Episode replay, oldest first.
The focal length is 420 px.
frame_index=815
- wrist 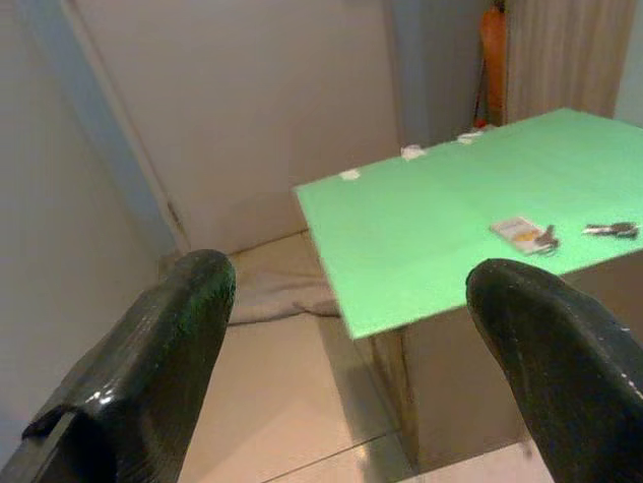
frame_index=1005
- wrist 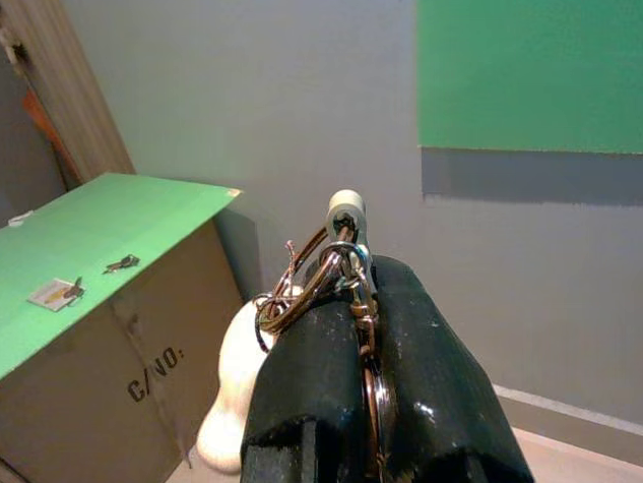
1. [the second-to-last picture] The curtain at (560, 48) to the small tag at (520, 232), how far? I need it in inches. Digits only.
27.1
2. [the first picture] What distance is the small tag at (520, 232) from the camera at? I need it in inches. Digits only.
21.3
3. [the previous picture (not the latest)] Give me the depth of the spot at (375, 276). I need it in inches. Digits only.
20.8
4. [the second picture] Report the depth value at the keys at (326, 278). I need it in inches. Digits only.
2.9
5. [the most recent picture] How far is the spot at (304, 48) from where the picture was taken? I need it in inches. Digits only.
23.0
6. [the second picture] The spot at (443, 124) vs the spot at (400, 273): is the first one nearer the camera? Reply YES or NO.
NO
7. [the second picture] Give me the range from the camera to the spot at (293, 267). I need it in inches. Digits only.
3.4
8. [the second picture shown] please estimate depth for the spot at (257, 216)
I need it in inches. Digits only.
32.9
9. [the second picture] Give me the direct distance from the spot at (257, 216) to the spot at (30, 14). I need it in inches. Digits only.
28.2
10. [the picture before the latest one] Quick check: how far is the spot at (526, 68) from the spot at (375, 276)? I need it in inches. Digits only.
35.1
